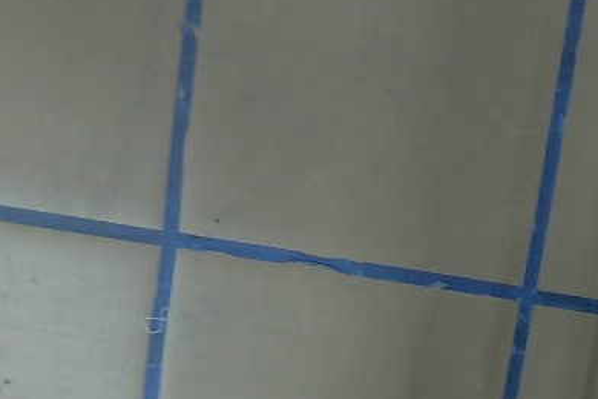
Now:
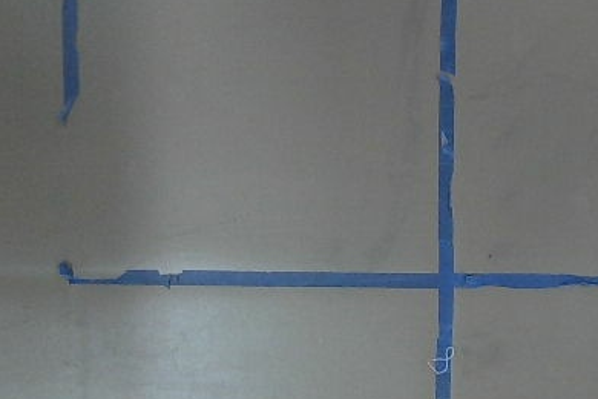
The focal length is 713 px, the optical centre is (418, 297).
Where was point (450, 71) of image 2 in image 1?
[194, 23]
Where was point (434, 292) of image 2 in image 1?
[157, 249]
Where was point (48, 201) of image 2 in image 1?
out of view
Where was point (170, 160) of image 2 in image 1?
out of view
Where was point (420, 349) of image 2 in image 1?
[136, 306]
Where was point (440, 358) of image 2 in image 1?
[156, 317]
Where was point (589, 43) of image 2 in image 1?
[344, 18]
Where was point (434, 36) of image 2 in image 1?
out of view
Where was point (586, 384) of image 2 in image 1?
[304, 364]
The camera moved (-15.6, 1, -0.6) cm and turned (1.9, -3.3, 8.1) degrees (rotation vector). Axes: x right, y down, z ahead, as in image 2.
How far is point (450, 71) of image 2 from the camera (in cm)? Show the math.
Match in image 1: (194, 23)
Lens distortion: small
Without the rotation = (194, 23) rotated by (-1.9, 3.3, -8.1) degrees = (207, 85)
Shift in x = 207 - 450 = -243 px
Pixels from centre = 207 - 418 = -211 px
Depth = (focal length * move right - pixels from centre * move ahead) / shift = (713 * (-15.6) - (-211) * (-0.6)) / (-243) = (-11122.8 - 126.6) / (-243) = -11249.4 / (-243) = 46.3 cm
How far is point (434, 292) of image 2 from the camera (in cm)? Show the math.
Match in image 1: (157, 249)
Lens distortion: small
Without the rotation = (157, 249) rotated by (-1.9, 3.3, -8.1) degrees = (200, 307)
Shift in x = 200 - 434 = -234 px
Pixels from centre = 200 - 418 = -218 px
Depth = (focal length * move right - pixels from centre * move ahead) / shift = (713 * (-15.6) - (-218) * (-0.6)) / (-234) = (-11122.8 - 130.8) / (-234) = -11253.6 / (-234) = 48.1 cm
